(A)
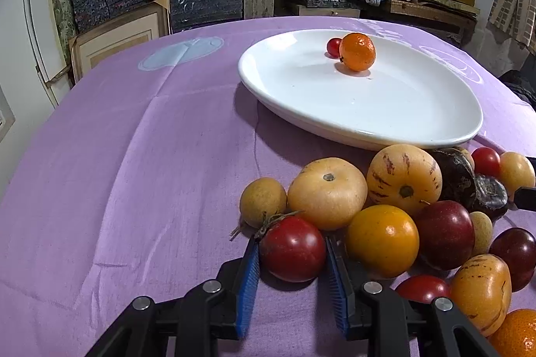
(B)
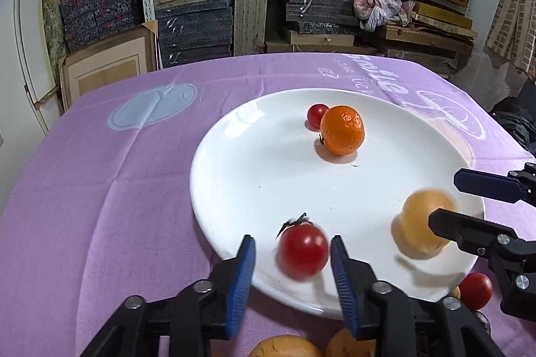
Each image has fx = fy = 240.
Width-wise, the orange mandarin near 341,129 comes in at 4.2 cm.
